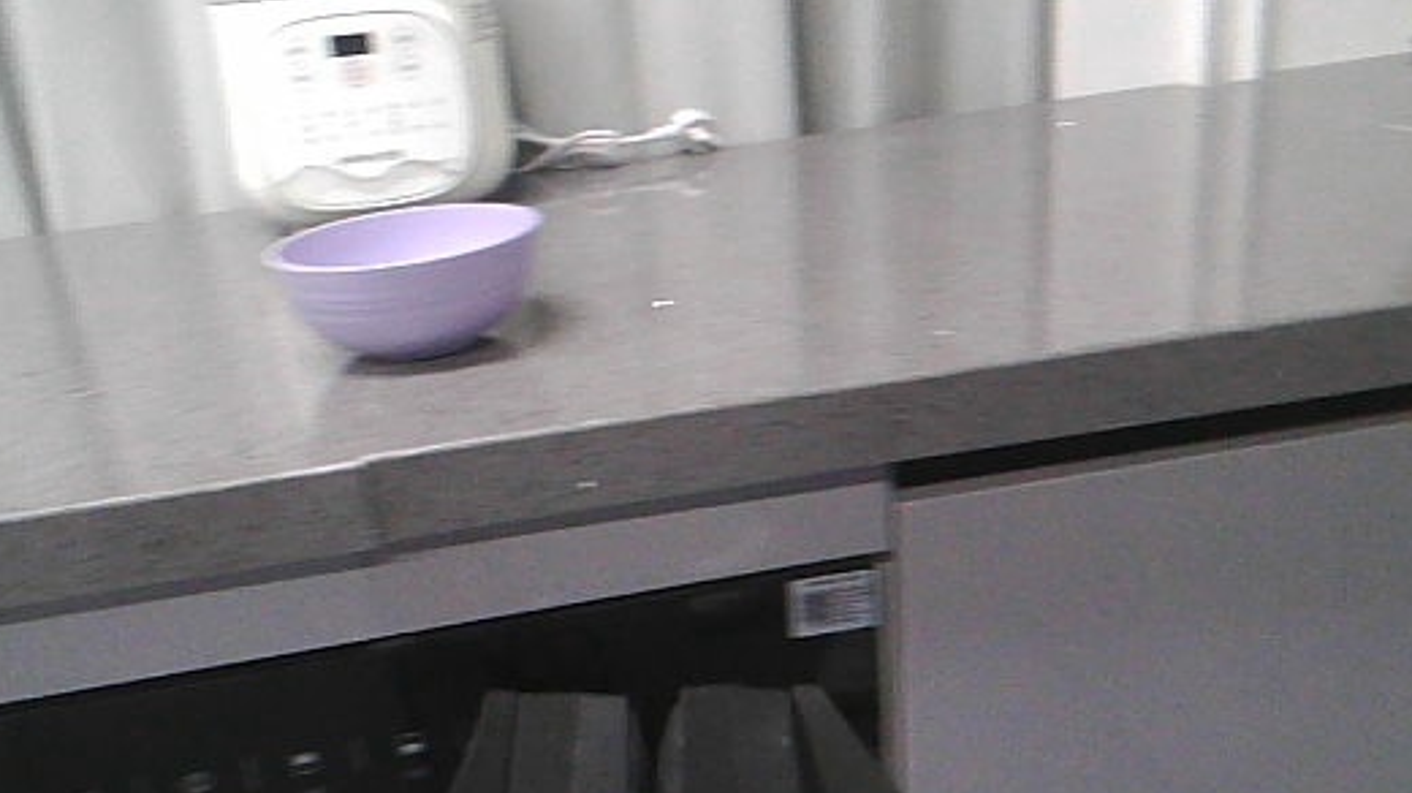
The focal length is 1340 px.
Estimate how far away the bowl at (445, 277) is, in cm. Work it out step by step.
True size ≈ 11.4 cm
Endpoints: (294, 304), (529, 263)
Apparent size = √((529 − 294)² + (304 − 263)²) = 239 px
Distance from the camera = focal length × true size / apparent size = 1340 × 11.4 / 239 = 63.9 cm
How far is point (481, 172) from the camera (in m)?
0.987
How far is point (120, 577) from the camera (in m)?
0.552
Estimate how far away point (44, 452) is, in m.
0.600
